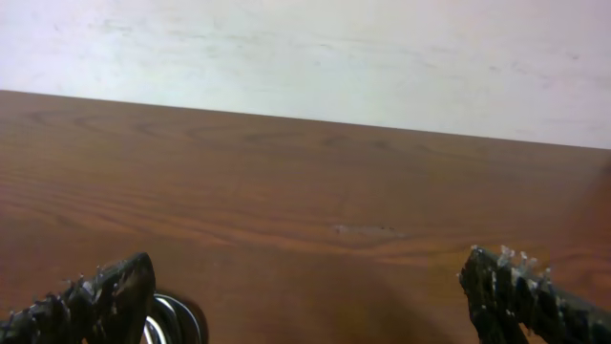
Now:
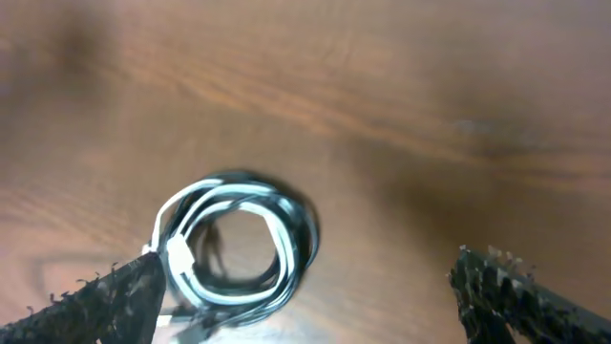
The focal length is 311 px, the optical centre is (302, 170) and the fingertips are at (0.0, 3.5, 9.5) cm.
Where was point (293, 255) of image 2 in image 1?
out of view
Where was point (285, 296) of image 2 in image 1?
out of view
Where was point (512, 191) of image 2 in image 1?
[388, 270]
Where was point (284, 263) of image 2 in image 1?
out of view
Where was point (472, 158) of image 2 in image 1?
[350, 250]
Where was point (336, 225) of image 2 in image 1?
[224, 326]
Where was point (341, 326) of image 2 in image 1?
out of view
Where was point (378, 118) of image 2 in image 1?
[266, 229]
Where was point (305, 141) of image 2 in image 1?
[192, 254]
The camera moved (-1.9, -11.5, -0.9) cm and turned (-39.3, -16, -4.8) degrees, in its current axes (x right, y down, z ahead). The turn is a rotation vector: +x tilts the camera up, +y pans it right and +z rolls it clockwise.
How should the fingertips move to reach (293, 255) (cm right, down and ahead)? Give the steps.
In image 1: out of view, so can't triangulate
Depth by eye ≈ 26.8 cm
Right of the camera = (x − centre x) × depth ÷ focal length = (293 − 302) × 26.8 ÷ 311 = -0.8 cm
Down from the camera = (y − centre y) × depth ÷ focal length = (255 − 170) × 26.8 ÷ 311 = 7.3 cm
Offset = (right, down, depth) − fingertips = (-0.8, 7.3, 26.8) − (0.0, 3.5, 9.5) = (-0.8, 3.8, 17.3) cm
Would closing now pinch that exact spot? no
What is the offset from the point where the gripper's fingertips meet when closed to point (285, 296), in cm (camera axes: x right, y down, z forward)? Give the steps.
In image 1: out of view, so can't triangulate
Depth by eye ≈ 26.0 cm
Right of the camera = (x − centre x) × depth ÷ focal length = (285 − 302) × 26.0 ÷ 311 = -1.4 cm
Down from the camera = (y − centre y) × depth ÷ focal length = (296 − 170) × 26.0 ÷ 311 = 10.5 cm
Offset = (right, down, depth) − fingertips = (-1.4, 10.5, 26.0) − (0.0, 3.5, 9.5) = (-1.4, 7.0, 16.5) cm
Would closing now pinch that exact spot? no
